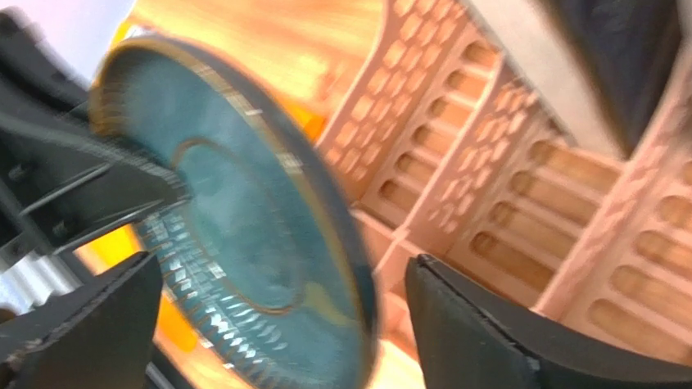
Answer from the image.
Q1. Determine whether the surface at (x=612, y=142) is located at a distance greater than 5.6 inches from the camera. Return JSON.
A1. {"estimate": true}

Q2. Give me the range from the camera to the surface at (x=403, y=156). In inches, please. Return JSON.
A2. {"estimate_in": 16.1}

Q3. Could you estimate how far the surface at (x=77, y=187) is from the camera (inches)? Return JSON.
A3. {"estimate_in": 8.0}

Q4. Using depth, how far is the surface at (x=269, y=158) from the surface at (x=415, y=146) (inches)? Return JSON.
A4. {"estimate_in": 11.1}

Q5. The surface at (x=269, y=158) or the surface at (x=322, y=148), farther from camera? Return JSON.
A5. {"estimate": "surface at (x=322, y=148)"}

Q6. What's the depth of the surface at (x=187, y=385) in this frame (inches)? Return JSON.
A6. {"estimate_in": 17.7}

Q7. What's the range from the camera to the surface at (x=415, y=146) (inches)? Return JSON.
A7. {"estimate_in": 16.0}

Q8. I need the actual distance from the surface at (x=403, y=156) to the surface at (x=77, y=187), not the on-screen one. In inches, please. Return JSON.
A8. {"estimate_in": 10.1}

